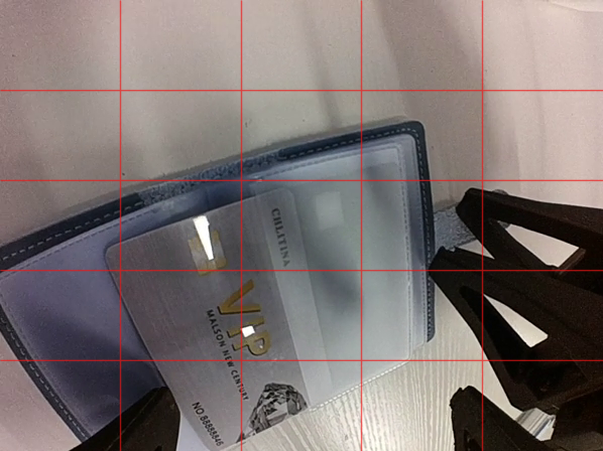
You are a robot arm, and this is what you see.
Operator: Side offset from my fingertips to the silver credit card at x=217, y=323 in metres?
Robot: Something like 0.029m to the left.
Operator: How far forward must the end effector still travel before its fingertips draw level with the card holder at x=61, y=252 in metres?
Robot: It's 0.007m.
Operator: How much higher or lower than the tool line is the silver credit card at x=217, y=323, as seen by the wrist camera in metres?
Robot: 0.019m up.
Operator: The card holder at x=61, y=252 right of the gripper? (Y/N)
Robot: N
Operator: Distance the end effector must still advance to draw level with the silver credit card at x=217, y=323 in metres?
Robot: 0.019m ahead.
